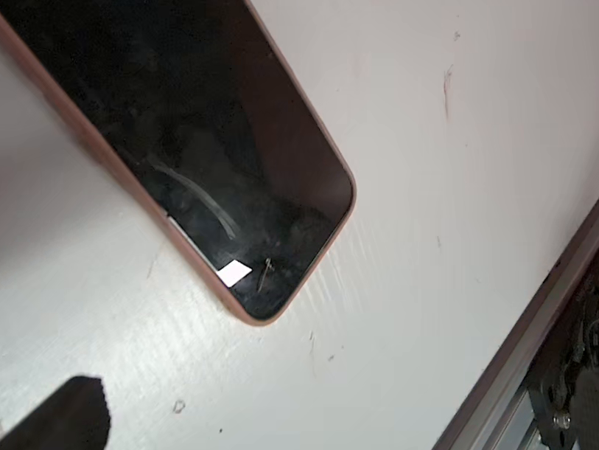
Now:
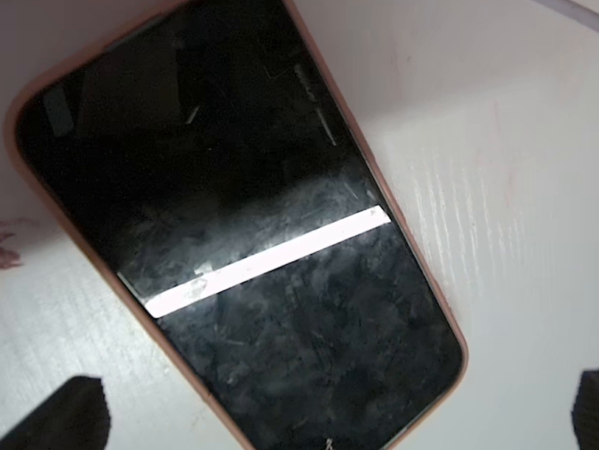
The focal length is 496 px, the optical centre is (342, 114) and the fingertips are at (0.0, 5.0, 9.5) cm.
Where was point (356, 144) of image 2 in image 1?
[250, 13]
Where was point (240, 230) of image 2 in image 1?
[172, 73]
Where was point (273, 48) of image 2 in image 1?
out of view
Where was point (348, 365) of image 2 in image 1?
[271, 192]
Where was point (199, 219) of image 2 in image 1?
[139, 61]
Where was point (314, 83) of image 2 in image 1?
out of view
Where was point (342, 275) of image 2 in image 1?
[255, 115]
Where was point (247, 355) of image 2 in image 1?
[193, 182]
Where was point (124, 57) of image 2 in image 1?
out of view
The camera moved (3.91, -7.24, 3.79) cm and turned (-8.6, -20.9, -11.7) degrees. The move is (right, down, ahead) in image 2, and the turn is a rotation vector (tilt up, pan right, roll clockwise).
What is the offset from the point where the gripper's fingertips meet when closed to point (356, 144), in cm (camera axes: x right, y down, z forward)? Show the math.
Match in image 1: (250, 13)
Lens distortion: small
Corrected for the turn = (250, 13) rotated by (8.6, 20.9, 11.7) degrees = (464, -68)
Shift in y = -68 - 144 = -212 px
Pixels from centre = -68 - 114 = -182 px
Depth = (focal length · move down - pixels from centre · move ahead) / shift = (496 · (-7.24) - (-182) · 3.79) / (-212) = (-3591.04 - (-689.78)) / (-212) = -2901.26 / (-212) = 13.7 cm
Right of the camera = (x - centre x) · depth / focal length = (356 - 342) · 13.7 / 496 = 0.4 cm
Down from the camera = (y - centre y) · depth / focal length = (144 - 114) · 13.7 / 496 = 0.8 cm
Offset = (right, down, depth) - fingertips = (0.4, 0.8, 13.7) - (0.0, 5.0, 9.5) = (0.4, -4.2, 4.2) cm
Is that point where the fingertips would close? no
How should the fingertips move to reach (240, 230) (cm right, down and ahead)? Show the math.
Match in image 1: (172, 73)
Lens distortion: small
Corrected for the turn = (172, 73) rotated by (8.6, 20.9, 11.7) degrees = (375, -15)
Shift in y = -15 - 230 = -245 px
Pixels from centre = -15 - 114 = -129 px
Depth = (focal length · move down - pixels from centre · move ahead) / shift = (496 · (-7.24) - (-129) · 3.79) / (-245) = (-3591.04 - (-488.91)) / (-245) = -3102.13 / (-245) = 12.7 cm
Right of the camera ≈ -2.6 cm
Down from the camera ≈ 2.8 cm
Offset = (right, down, depth) - fingertips = (-2.6, 2.8, 12.7) - (0.0, 5.0, 9.5) = (-2.6, -2.2, 3.2) cm
Is that point where the fingertips would close? no
